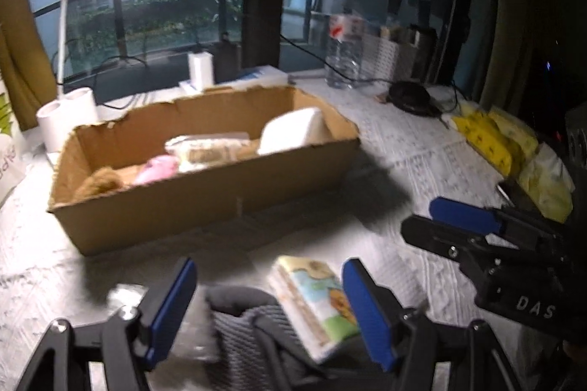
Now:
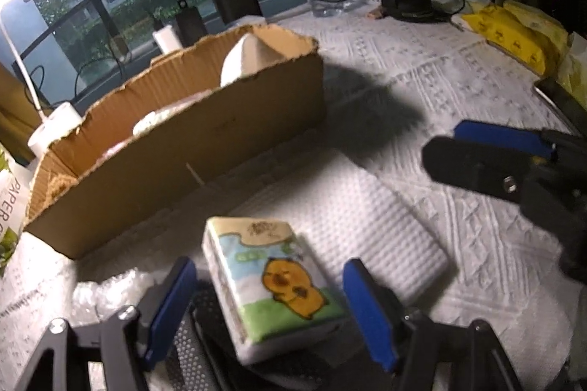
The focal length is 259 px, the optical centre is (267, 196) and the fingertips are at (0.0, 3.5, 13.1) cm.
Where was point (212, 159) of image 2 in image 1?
[252, 198]
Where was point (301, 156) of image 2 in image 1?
[324, 212]
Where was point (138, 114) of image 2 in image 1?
[174, 132]
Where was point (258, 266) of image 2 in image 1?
[324, 293]
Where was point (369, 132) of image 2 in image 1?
[372, 203]
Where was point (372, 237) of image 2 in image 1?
[381, 276]
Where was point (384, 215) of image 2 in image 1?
[390, 264]
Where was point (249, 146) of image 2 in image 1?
[283, 195]
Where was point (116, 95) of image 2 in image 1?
[162, 106]
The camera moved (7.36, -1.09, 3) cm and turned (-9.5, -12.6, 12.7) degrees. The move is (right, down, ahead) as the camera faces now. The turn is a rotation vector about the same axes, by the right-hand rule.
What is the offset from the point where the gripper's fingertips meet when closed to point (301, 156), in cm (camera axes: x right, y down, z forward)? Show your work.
Match in image 1: (324, 212)
Lens distortion: small
Corrected for the turn = (324, 212) rotated by (9.5, 12.6, -12.7) degrees = (386, 148)
Parallax in x = 386 − 301 = 85 px
Pixels from centre = 386 − 267 = 119 px
Depth = (focal length × move right − pixels from centre × move ahead) ÷ parallax = (259 × 7.36 − 119 × 3) ÷ 85 = (1906.24 − 357) ÷ 85 = 1549.24 ÷ 85 = 18.2 cm
Right of the camera = (x − centre x) × depth ÷ focal length = (301 − 267) × 18.2 ÷ 259 = 2.4 cm
Down from the camera = (y − centre y) × depth ÷ focal length = (156 − 196) × 18.2 ÷ 259 = -2.8 cm
Offset = (right, down, depth) − fingertips = (2.4, -2.8, 18.2) − (0.0, 3.5, 13.1) = (2.4, -6.3, 5.1) cm
Between the fingers? no
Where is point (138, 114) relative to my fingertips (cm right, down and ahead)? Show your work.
Match in image 1: (174, 132)
Lens distortion: too large to triangulate
Depth ≈ 23.7 cm
Right of the camera ≈ -13.4 cm
Down from the camera ≈ -8.6 cm
Offset = (right, down, depth) − fingertips = (-13.4, -8.6, 23.7) − (0.0, 3.5, 13.1) = (-13.4, -12.1, 10.6) cm
Between the fingers? no
